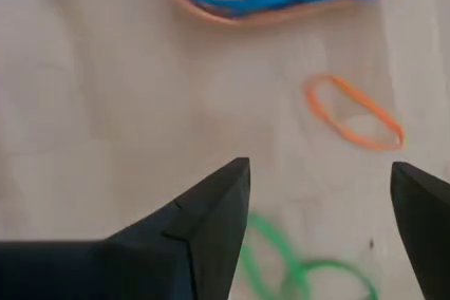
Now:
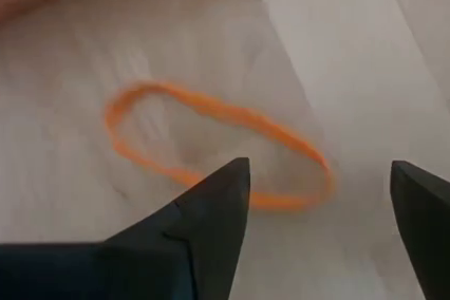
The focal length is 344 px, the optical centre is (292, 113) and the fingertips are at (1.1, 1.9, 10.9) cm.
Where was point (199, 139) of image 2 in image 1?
[344, 108]
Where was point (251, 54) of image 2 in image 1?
[375, 71]
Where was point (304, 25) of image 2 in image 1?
[402, 61]
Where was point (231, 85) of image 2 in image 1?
[363, 83]
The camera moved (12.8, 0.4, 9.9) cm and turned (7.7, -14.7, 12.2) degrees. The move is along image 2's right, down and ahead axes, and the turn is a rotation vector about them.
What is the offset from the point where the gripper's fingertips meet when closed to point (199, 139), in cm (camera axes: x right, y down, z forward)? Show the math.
Match in image 1: (344, 108)
Lens distortion: small
With the camera's turn undone = (344, 108) rotated by (-7.7, 14.7, -12.2) degrees = (443, 134)
Disparity in x = 443 − 199 = 244 px
Pixels from centre = 443 − 292 = 151 px
Depth = (focal length × move right − pixels from centre × move ahead) ÷ disparity = (344 × 12.8 − 151 × 9.9) ÷ 244 = (4403.2 − 1494.9) ÷ 244 = 2908.3 ÷ 244 = 11.9 cm
Right of the camera = (x − centre x) × depth ÷ focal length = (199 − 292) × 11.9 ÷ 344 = -3.2 cm
Down from the camera = (y − centre y) × depth ÷ focal length = (139 − 113) × 11.9 ÷ 344 = 0.9 cm
From the fingertips = (right, down, depth) − fingertips = (-3.2, 0.9, 11.9) − (1.1, 1.9, 10.9) = (-4.3, -1.0, 1.0) cm
Between the fingers? maybe
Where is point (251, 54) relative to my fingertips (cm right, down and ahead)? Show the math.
Match in image 1: (375, 71)
Lens distortion: small
With the camera's turn undone = (375, 71) rotated by (-7.7, 14.7, -12.2) degrees = (468, 88)
Disparity in x = 468 − 251 = 217 px
Pixels from centre = 468 − 292 = 176 px
Depth = (focal length × move right − pixels from centre × move ahead) ÷ disparity = (344 × 12.8 − 176 × 9.9) ÷ 217 = (4403.2 − 1742.4) ÷ 217 = 2660.8 ÷ 217 = 12.3 cm
Right of the camera = (x − centre x) × depth ÷ focal length = (251 − 292) × 12.3 ÷ 344 = -1.5 cm
Down from the camera = (y − centre y) × depth ÷ focal length = (54 − 113) × 12.3 ÷ 344 = -2.1 cm
From the fingertips = (right, down, depth) − fingertips = (-1.5, -2.1, 12.3) − (1.1, 1.9, 10.9) = (-2.6, -4.0, 1.4) cm
Between the fingers? no
